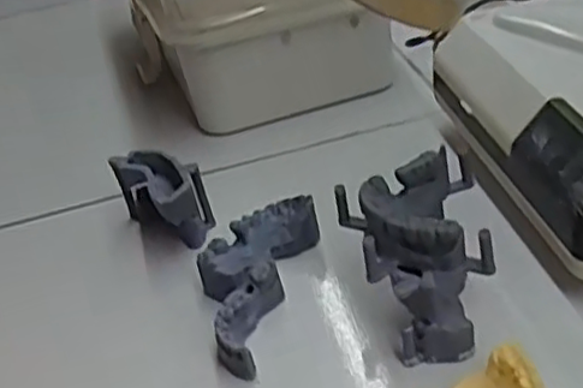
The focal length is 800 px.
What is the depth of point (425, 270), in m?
0.322
